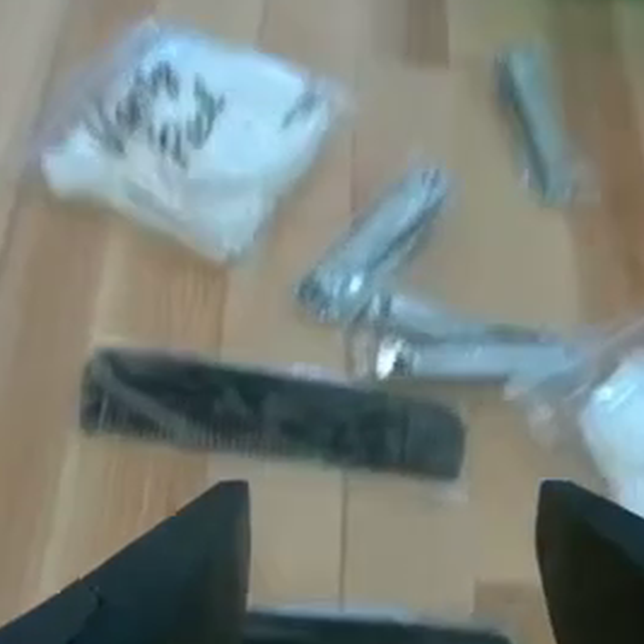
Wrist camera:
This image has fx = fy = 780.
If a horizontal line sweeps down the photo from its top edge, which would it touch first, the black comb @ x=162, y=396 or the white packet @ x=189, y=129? the white packet
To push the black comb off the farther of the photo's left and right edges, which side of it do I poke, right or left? left
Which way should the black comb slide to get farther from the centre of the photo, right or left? left
